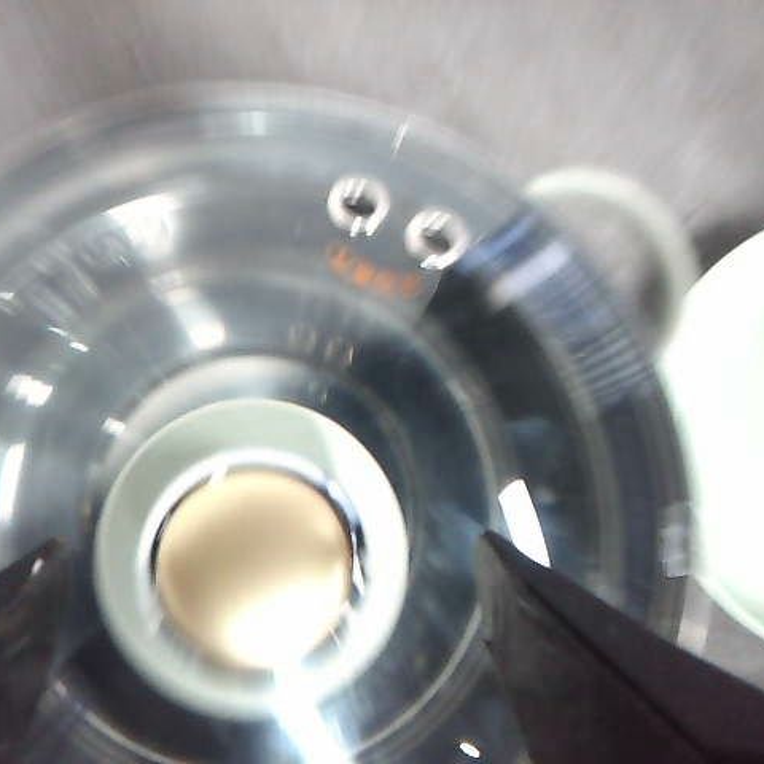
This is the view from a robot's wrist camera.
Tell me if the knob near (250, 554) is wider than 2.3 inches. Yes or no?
no
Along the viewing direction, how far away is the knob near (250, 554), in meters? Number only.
0.141
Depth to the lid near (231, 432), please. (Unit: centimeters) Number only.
15.2
